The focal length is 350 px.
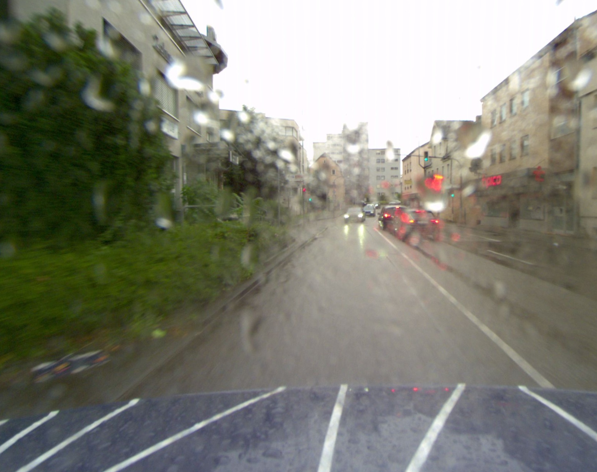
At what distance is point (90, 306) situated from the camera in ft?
14.3

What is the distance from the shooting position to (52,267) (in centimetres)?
478

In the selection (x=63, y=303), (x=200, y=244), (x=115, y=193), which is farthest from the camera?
(x=200, y=244)

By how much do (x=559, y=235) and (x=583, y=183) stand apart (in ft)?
9.87

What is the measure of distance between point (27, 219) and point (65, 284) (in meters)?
1.07

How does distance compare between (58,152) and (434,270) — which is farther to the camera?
(434,270)

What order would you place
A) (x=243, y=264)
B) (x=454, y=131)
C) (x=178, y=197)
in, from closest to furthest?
1. (x=243, y=264)
2. (x=178, y=197)
3. (x=454, y=131)

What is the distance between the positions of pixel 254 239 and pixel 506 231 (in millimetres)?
16268

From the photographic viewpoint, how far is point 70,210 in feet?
16.9

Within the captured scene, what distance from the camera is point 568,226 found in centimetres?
1494

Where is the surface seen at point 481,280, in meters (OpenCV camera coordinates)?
(4.09, 0.97, 7.28)

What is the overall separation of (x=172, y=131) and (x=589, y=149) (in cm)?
1706

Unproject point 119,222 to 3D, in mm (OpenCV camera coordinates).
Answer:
(-2642, -239, 5704)

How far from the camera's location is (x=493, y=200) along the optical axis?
80.8 ft

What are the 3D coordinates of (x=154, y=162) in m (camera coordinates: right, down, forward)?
(-2.33, -1.24, 6.12)

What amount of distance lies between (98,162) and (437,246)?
11703 millimetres

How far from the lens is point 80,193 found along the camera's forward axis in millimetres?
5164

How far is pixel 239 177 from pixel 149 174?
2260 cm

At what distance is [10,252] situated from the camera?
479 cm

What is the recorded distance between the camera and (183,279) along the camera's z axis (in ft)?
17.9

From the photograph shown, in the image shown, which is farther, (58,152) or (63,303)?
(58,152)

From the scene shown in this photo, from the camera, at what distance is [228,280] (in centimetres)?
679

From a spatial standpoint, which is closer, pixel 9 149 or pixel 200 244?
pixel 9 149
